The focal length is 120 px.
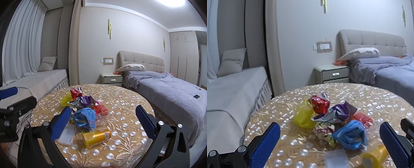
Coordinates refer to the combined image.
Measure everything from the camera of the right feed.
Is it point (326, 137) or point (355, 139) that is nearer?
point (355, 139)

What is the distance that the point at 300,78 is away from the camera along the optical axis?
6.881ft

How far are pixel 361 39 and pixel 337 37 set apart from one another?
1.501 feet

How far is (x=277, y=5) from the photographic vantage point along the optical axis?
1624mm

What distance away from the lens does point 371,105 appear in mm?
503

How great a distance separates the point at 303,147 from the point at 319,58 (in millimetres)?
1880

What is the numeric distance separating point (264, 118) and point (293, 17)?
1772 millimetres

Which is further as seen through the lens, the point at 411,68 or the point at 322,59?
the point at 322,59

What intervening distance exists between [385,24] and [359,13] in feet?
2.479

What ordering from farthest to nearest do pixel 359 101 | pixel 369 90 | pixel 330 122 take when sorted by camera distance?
pixel 369 90
pixel 359 101
pixel 330 122

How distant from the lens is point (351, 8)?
6.302 ft

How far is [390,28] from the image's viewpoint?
2206 mm

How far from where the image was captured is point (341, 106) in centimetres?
36.9

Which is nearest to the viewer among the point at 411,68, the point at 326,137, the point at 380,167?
the point at 380,167

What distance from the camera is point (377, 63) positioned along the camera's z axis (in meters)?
1.502

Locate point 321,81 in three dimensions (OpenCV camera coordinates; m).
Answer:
(0.169, -0.036, 1.840)

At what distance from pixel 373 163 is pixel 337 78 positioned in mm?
1698

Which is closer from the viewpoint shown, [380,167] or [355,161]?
[380,167]

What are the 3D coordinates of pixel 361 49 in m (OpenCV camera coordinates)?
(0.778, -0.552, 1.723)

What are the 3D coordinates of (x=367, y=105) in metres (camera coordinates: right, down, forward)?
(0.260, 0.099, 0.507)

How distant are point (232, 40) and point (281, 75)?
885 millimetres

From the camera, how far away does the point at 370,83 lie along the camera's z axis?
1388 mm

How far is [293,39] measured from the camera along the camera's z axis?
1.885m
